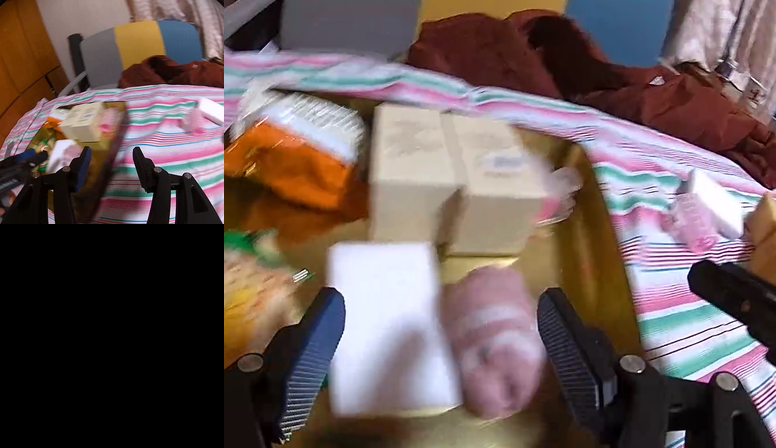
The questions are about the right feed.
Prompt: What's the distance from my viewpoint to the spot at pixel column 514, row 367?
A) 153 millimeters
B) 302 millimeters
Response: A

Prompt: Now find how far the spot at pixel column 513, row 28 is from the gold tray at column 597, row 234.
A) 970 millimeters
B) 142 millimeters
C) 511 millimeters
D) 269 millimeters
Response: C

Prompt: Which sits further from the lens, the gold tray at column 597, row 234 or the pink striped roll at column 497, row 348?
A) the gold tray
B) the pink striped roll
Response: A

